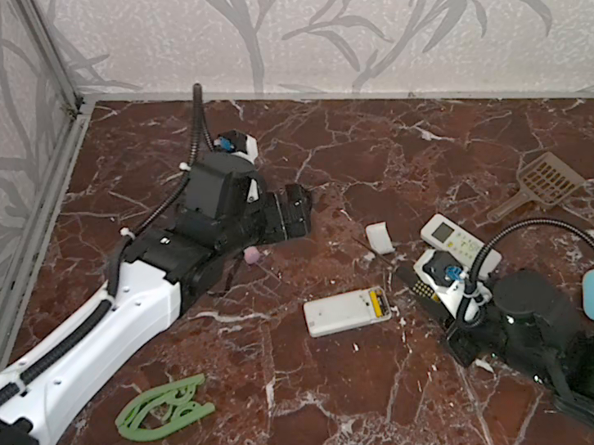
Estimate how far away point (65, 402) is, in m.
0.459
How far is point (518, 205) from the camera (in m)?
1.063
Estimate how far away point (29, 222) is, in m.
1.121
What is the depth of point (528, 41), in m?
1.197
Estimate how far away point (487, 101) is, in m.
1.258
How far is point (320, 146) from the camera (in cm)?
117.1
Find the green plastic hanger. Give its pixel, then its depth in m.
(164, 410), 0.853 m
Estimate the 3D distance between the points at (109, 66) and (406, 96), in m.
0.618
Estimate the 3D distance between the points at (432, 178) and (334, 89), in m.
0.300
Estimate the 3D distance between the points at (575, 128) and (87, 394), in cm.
102.1
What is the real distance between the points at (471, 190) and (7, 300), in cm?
82.7
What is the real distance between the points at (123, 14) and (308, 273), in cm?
59.7
